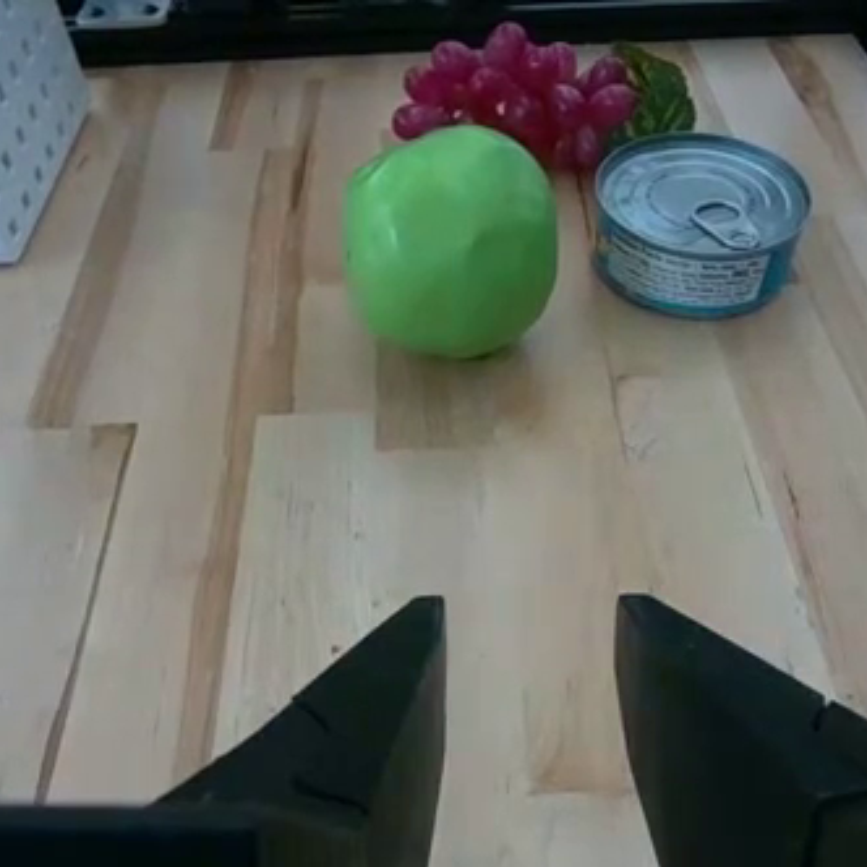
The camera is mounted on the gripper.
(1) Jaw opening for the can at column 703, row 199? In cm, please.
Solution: 7.7 centimetres, roughly.
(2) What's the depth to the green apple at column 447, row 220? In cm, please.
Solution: It's about 27.5 centimetres away.
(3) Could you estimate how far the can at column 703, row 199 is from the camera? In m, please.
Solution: Looks like 0.340 metres.
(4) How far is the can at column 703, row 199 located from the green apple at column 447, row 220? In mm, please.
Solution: About 125 millimetres apart.
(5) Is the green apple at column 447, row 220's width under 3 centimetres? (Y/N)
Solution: N
